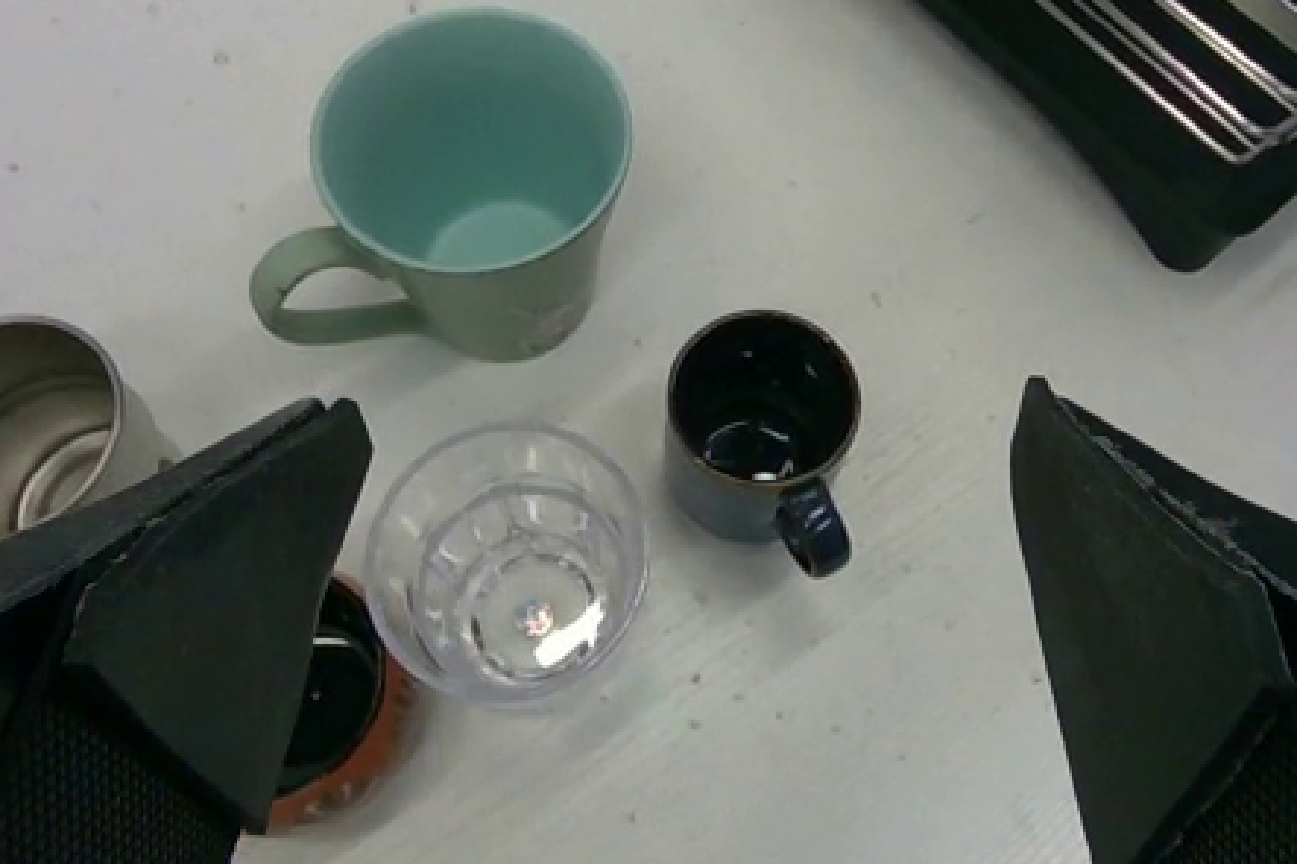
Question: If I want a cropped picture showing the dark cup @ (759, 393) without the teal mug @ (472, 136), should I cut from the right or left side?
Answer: Left

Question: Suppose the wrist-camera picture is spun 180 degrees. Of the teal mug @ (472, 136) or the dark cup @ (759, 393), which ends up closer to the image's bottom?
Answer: The teal mug

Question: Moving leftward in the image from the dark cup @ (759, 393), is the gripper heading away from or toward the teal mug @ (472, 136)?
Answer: Toward

